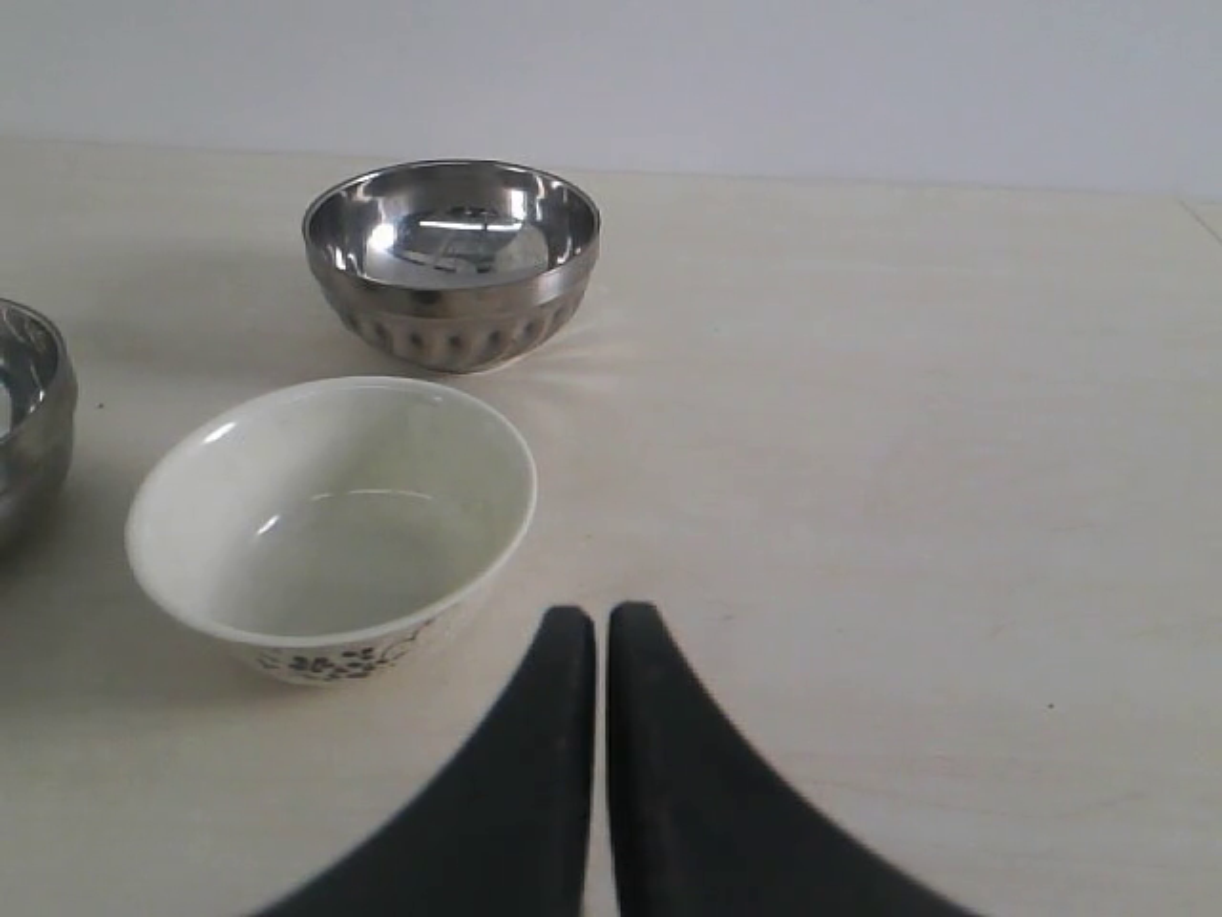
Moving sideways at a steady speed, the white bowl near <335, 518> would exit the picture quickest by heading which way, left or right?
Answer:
left
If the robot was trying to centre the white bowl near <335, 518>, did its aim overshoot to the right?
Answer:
yes
